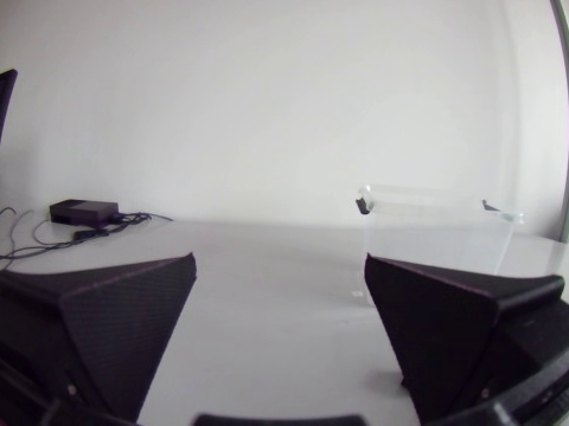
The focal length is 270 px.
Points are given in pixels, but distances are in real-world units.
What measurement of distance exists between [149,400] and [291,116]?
28.94 inches

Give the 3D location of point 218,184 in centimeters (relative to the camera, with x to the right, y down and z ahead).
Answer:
(-19.8, -8.6, 78.8)

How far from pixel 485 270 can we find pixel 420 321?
1.401 ft

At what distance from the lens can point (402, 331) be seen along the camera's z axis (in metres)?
0.080

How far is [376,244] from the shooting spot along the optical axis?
1.230 ft

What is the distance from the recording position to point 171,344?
0.298 metres

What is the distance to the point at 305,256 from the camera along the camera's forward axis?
0.607 meters

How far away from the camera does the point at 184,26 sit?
65.2cm

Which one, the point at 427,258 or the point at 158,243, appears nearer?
the point at 427,258

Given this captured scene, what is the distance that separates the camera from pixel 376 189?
1.656 feet

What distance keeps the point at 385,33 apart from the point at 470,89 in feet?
1.206

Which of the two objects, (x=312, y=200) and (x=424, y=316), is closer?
(x=424, y=316)

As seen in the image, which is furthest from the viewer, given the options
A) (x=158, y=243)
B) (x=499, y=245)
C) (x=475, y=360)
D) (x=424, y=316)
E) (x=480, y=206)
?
(x=158, y=243)

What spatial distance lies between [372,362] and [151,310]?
0.302m

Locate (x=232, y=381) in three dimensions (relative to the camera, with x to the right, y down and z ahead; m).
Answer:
(-0.056, 0.190, 0.255)

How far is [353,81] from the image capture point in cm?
71.3

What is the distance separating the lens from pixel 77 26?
610mm
